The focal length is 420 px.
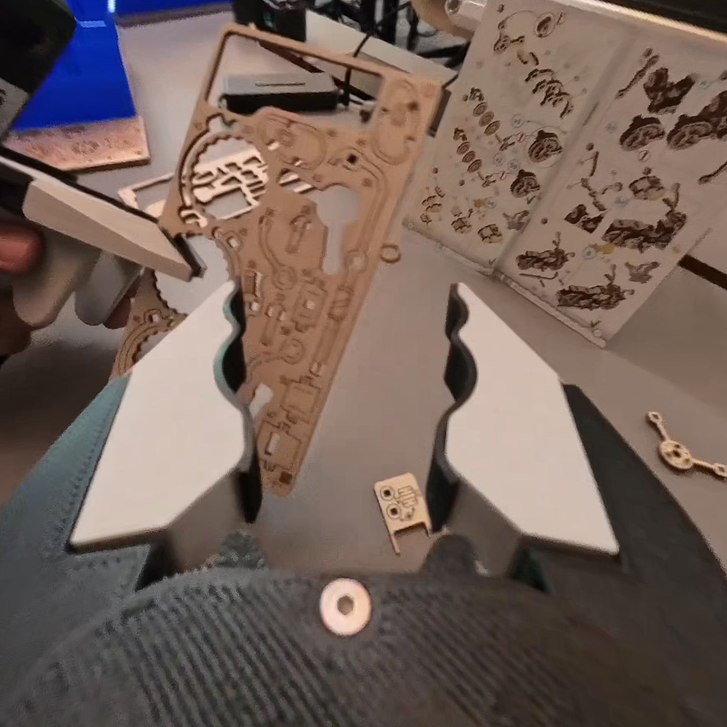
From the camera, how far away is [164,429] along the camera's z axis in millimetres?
78

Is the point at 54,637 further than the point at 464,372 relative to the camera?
No

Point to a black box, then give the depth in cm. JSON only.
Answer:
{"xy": [282, 87], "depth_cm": 44.2}

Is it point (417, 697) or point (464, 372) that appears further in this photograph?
point (464, 372)

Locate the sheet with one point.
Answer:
[309, 197]

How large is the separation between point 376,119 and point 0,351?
207mm

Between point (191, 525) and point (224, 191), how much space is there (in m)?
0.35

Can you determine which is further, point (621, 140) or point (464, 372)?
point (621, 140)

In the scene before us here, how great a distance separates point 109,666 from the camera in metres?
0.05

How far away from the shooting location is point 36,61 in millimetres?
188

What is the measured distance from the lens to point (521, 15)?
0.755 ft

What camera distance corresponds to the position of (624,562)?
0.209 feet

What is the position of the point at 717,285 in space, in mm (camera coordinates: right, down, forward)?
(273, -65, 330)

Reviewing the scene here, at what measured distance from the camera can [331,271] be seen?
30.5 cm

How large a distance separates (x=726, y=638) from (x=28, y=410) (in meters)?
0.29

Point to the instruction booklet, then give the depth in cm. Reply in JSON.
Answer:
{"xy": [604, 170], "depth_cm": 24.7}

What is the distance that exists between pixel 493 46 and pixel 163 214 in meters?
0.23

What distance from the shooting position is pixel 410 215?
324 mm

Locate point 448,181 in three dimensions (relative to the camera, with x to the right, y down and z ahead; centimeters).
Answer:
(6.2, -13.8, 29.8)

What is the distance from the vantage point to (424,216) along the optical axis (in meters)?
0.32
